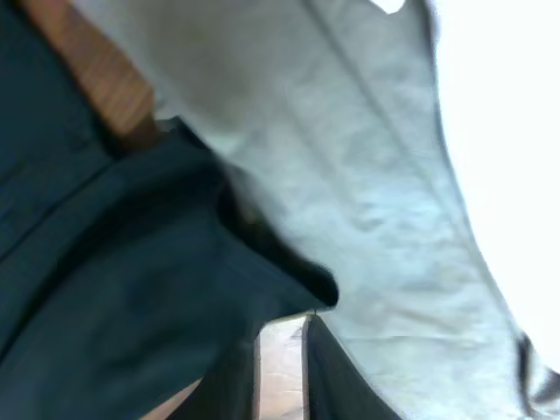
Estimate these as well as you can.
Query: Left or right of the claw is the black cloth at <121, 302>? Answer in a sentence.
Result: Relative to the end effector, the black cloth at <121, 302> falls on the left.
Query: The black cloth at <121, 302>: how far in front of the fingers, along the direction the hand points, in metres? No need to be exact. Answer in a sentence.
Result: In the gripper's forward direction, the gap from the tips to the black cloth at <121, 302> measures 0.08 metres.
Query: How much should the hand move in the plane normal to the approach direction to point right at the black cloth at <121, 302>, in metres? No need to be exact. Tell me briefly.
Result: Move 0.08 metres left and 0.05 metres down.
